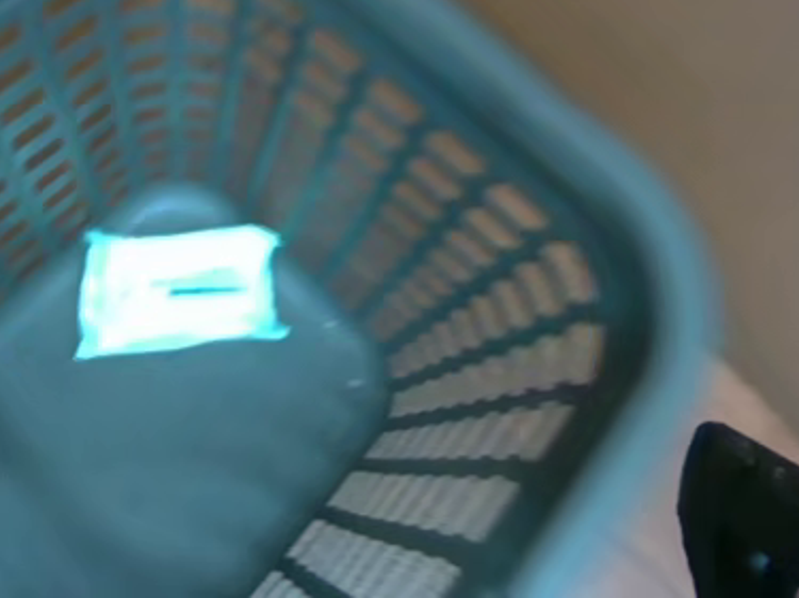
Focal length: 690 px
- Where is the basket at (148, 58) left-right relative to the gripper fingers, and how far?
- left by 84 millimeters
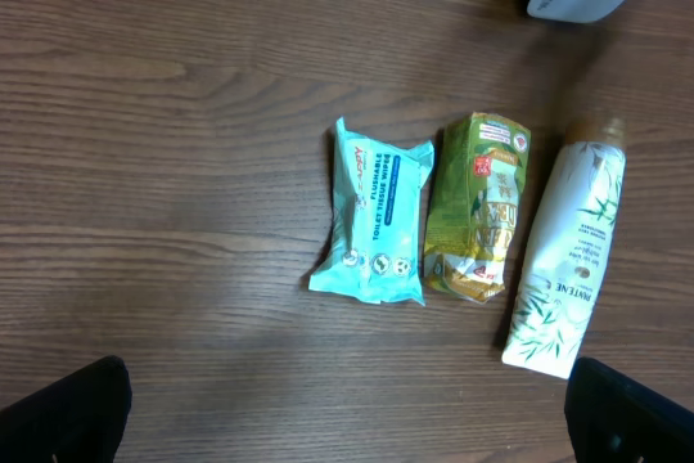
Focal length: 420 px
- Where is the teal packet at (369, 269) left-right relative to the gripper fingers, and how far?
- right by 20 millimeters
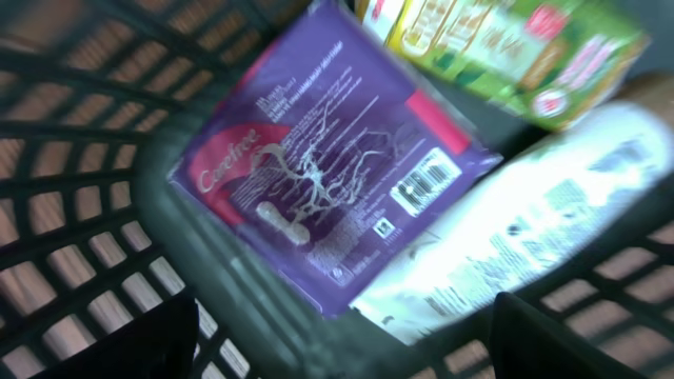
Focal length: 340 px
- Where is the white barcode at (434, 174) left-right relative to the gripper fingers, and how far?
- right by 51 millimeters
